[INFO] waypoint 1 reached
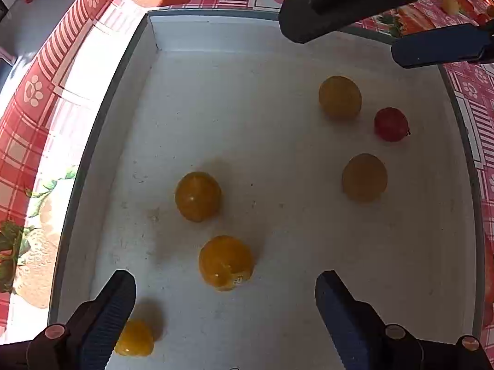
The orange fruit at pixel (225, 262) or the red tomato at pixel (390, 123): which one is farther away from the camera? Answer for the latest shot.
Between the orange fruit at pixel (225, 262) and the red tomato at pixel (390, 123), the object deeper in the scene is the red tomato.
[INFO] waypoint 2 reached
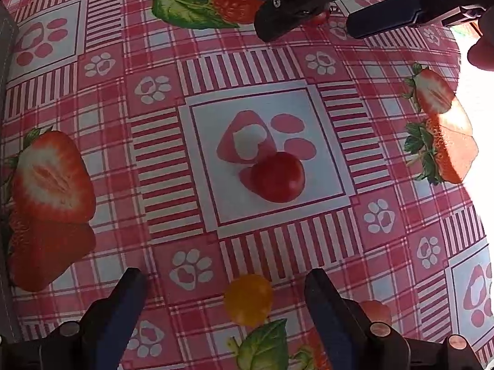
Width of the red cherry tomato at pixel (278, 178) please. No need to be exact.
A gripper closing on the red cherry tomato at pixel (278, 178) needs an opening of about 1 in.
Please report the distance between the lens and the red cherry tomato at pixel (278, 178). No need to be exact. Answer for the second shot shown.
Seen from the camera, the red cherry tomato at pixel (278, 178) lies at a depth of 5 in.
